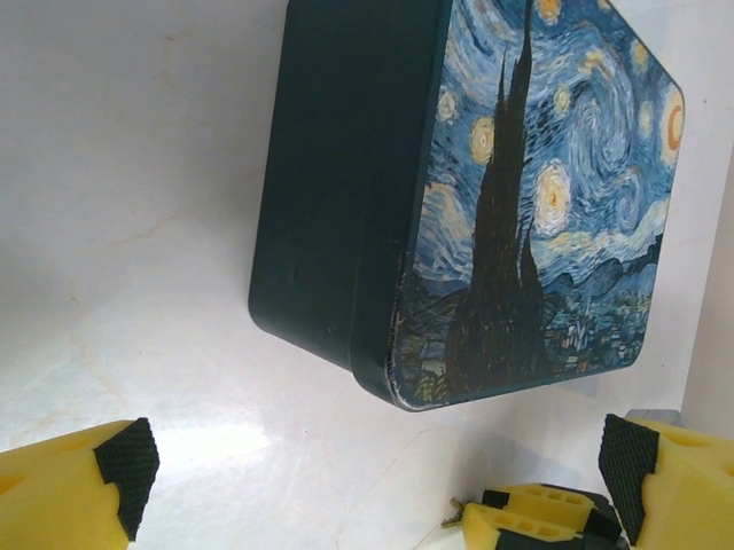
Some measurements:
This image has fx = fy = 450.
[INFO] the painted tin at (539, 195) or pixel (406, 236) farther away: painted tin at (539, 195)
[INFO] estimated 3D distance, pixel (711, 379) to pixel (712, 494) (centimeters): 69
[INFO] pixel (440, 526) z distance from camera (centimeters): 26
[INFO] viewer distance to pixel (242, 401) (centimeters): 16
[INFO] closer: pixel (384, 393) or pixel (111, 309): pixel (384, 393)
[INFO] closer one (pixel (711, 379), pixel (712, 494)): pixel (712, 494)
